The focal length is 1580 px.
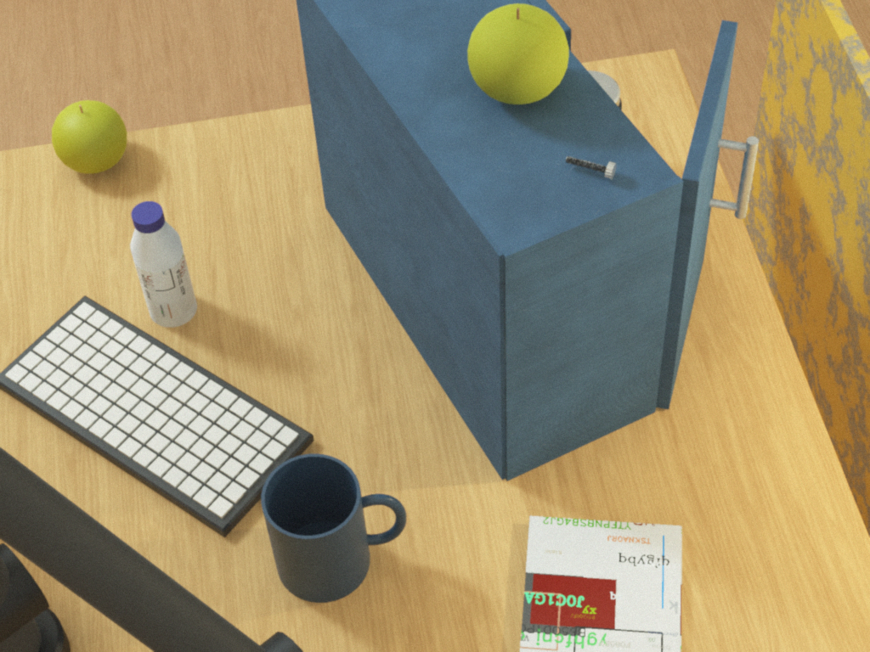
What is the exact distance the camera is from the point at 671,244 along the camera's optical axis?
1.316 meters

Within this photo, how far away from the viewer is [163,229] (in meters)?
1.511

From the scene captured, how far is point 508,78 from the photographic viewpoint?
4.165 feet

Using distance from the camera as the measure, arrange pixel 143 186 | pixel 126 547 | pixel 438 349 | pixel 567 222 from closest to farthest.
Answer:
pixel 126 547 < pixel 567 222 < pixel 438 349 < pixel 143 186

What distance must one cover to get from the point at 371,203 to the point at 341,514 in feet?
0.981

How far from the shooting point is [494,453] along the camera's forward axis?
57.53 inches

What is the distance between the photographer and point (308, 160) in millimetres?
1736

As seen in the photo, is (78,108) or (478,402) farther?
(78,108)

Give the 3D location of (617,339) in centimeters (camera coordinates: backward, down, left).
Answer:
(-138.3, 1.2, -15.9)

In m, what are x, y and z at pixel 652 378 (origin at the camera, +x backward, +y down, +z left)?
(-1.463, 0.048, -0.202)

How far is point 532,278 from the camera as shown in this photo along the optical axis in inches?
49.40

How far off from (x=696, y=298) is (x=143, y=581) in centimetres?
68.3

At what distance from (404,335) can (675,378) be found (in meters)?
0.272

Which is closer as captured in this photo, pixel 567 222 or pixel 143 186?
pixel 567 222

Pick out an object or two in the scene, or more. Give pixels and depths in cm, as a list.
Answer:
- bottle (161,266): 152.7 cm
- bolt (595,166): 126.0 cm

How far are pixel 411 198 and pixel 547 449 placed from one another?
273 millimetres

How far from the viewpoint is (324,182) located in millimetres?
1651

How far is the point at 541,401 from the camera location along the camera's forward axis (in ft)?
4.584
